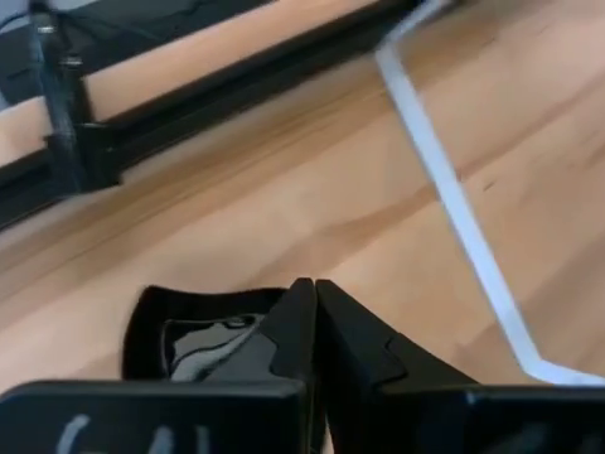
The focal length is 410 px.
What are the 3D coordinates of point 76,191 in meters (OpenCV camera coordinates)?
(-0.089, -0.014, 0.155)

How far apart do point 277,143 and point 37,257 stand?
0.408 feet

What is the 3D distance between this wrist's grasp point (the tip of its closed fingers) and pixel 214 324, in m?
0.095

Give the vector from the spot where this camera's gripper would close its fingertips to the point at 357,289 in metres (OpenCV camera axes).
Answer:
(0.025, 0.014, 0.116)

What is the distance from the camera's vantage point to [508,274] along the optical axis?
26.5 centimetres

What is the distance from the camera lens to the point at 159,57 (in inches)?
7.31

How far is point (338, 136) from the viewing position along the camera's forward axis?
0.743 ft

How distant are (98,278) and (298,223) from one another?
0.326ft

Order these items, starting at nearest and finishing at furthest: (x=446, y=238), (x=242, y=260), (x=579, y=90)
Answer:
1. (x=242, y=260)
2. (x=446, y=238)
3. (x=579, y=90)

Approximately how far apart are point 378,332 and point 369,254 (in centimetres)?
15.7

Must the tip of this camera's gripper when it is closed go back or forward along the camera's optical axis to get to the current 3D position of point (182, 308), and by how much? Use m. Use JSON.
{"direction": "forward", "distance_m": 0.077}

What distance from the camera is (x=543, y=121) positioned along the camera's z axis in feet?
0.930

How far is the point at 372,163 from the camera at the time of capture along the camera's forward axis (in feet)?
0.766

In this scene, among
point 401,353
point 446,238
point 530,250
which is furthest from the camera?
point 530,250

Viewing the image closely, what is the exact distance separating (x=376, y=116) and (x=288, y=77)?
0.058 m

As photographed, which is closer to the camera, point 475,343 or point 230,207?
point 230,207

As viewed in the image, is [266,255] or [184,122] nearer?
[184,122]

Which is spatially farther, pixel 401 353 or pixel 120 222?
pixel 120 222

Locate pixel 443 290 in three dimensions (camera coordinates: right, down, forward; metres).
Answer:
(0.083, 0.038, 0.245)

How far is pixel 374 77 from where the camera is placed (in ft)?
0.778

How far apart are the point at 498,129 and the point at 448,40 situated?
6.5 centimetres

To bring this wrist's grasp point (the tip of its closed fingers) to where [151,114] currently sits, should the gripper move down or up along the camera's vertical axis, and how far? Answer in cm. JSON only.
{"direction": "up", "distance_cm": 6.9}

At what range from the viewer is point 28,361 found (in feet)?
0.538

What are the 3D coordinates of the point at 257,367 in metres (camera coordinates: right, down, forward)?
(-0.007, 0.021, 0.060)

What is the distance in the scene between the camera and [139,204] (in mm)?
187

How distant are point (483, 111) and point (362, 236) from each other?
0.119 m

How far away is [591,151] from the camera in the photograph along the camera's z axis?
0.299 metres
